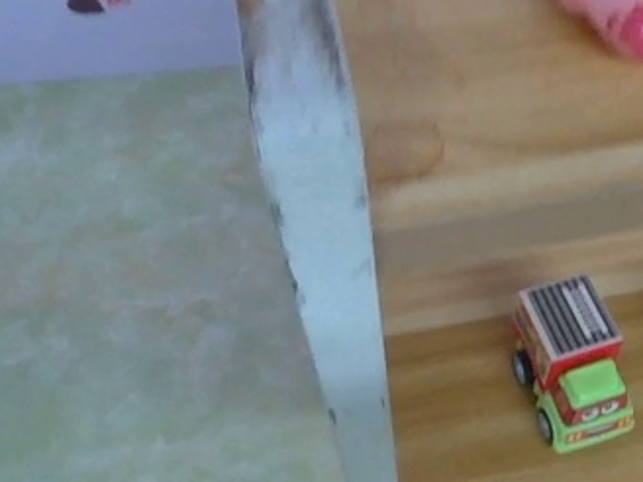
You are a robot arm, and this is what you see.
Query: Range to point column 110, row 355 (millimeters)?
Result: It's roughly 486mm from the lens.
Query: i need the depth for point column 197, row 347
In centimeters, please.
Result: Somewhere near 48.2cm.
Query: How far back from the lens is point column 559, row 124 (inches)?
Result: Looks like 4.5in.
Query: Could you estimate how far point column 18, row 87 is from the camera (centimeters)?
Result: It's about 63.6cm away.
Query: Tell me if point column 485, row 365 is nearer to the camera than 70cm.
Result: yes
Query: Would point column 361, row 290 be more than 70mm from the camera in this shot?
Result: yes
